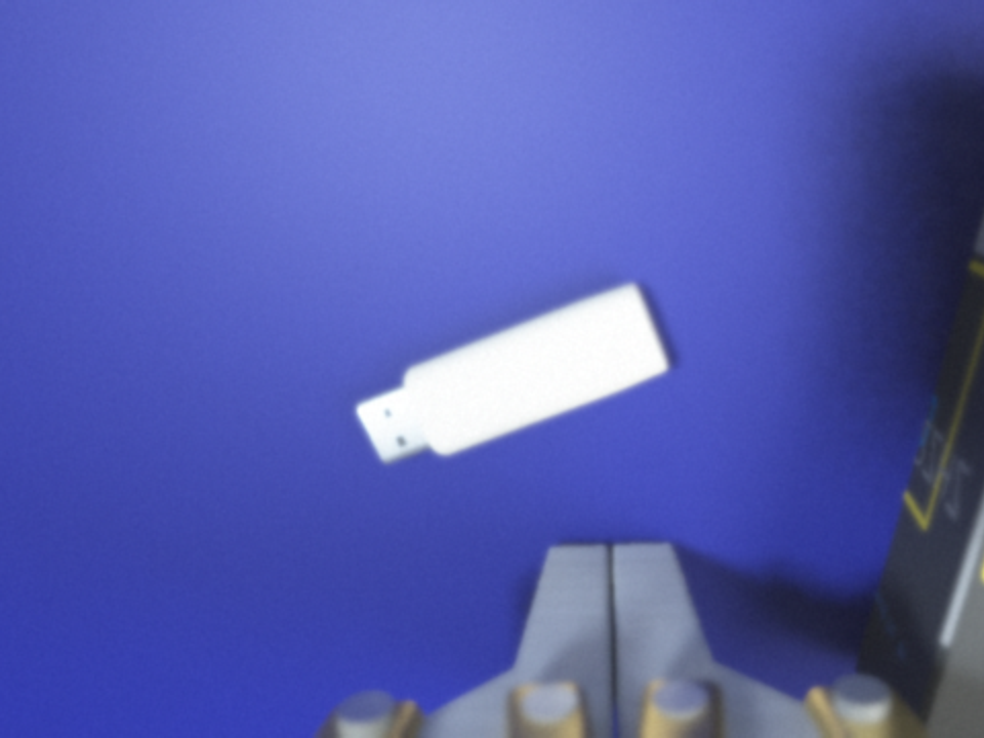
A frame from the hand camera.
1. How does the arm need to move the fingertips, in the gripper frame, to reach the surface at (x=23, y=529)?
7 centimeters to the left / 1 centimeter up / 1 centimeter forward.
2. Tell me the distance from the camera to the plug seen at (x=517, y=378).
Around 10 centimeters.
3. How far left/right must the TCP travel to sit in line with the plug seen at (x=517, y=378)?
1 centimeter to the left.
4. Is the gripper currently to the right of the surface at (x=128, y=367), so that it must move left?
Yes.
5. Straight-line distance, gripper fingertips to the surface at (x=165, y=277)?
Around 7 centimeters.
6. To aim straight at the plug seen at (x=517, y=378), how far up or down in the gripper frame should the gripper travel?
3 centimeters up.
